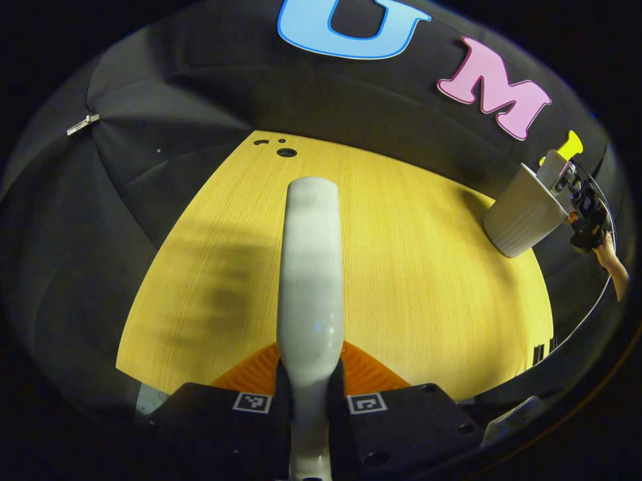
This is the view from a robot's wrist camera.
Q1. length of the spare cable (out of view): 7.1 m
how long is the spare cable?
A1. 7.1 m

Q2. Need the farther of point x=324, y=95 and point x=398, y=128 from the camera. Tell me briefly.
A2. It would be point x=398, y=128.

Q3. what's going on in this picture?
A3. a gripper with orange fingers is holding a long white object over a yellow wood-grain table, with a light-coloured container of items at the right and big letters on the dark backdrop.

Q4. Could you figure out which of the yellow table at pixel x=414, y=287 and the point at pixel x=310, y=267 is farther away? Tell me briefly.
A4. The more distant is the yellow table.

